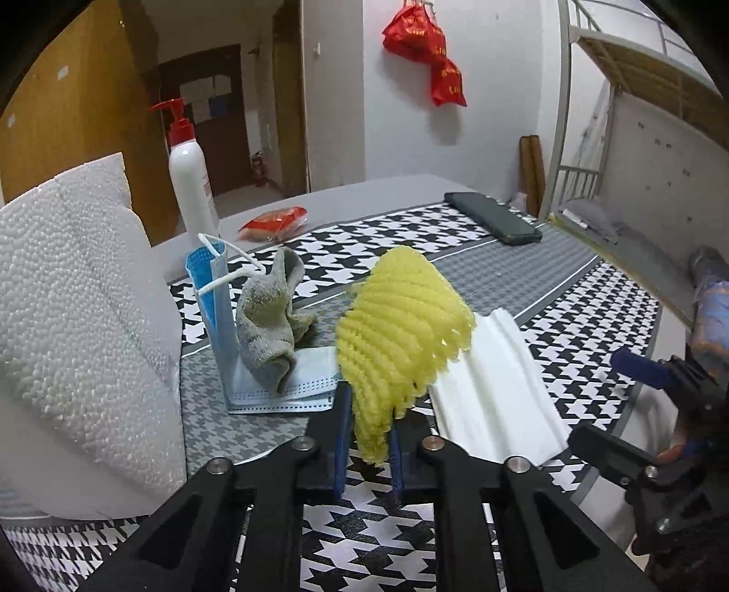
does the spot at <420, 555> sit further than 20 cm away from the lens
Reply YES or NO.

NO

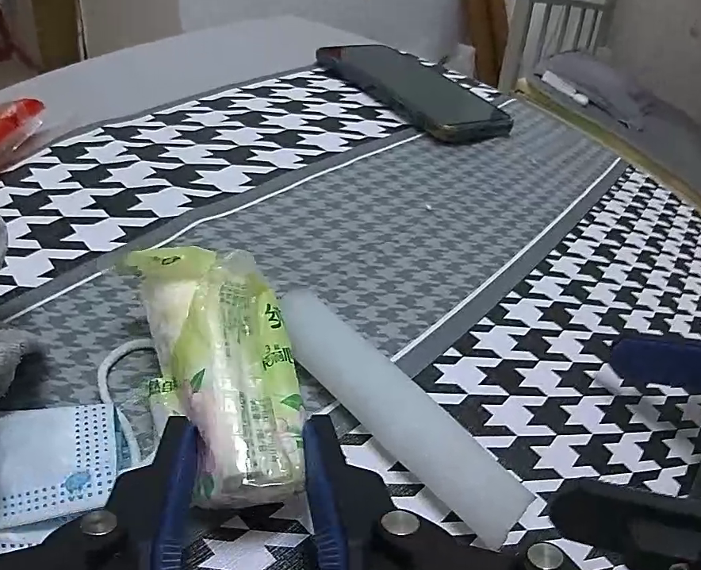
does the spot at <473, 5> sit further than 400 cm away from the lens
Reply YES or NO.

NO

